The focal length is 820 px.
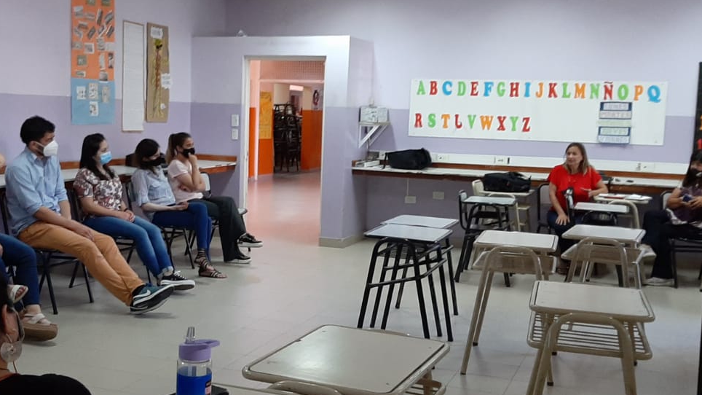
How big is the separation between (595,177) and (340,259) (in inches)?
95.0

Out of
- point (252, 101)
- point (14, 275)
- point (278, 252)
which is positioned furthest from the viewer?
point (252, 101)

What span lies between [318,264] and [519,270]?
3.01 m

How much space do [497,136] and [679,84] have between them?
1808 millimetres

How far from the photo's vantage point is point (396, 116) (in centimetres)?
928

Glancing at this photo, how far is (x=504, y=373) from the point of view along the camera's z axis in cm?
451

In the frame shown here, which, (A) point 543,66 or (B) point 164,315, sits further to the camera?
(A) point 543,66

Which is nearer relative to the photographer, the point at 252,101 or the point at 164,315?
the point at 164,315

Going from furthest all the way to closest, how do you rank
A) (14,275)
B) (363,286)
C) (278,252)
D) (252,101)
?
1. (252,101)
2. (278,252)
3. (363,286)
4. (14,275)

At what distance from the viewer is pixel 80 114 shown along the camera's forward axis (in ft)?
23.9

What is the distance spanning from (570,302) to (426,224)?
2154 millimetres

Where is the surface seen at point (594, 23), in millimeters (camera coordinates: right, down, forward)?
(2446, -1751, 8612)

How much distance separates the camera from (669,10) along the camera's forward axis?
8379mm

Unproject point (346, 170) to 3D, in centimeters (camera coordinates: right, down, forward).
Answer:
(-5, -28, 862)

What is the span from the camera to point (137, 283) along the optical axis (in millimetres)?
5380

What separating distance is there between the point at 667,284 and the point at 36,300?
5.06m

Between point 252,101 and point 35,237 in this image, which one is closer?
point 35,237

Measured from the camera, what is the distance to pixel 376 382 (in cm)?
215

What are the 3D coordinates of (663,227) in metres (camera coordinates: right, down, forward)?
(2.63, 0.26, 7.21)

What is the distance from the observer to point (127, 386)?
3.98 metres

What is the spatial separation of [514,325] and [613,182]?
302cm

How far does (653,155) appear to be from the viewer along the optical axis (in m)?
8.55

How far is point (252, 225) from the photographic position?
970cm
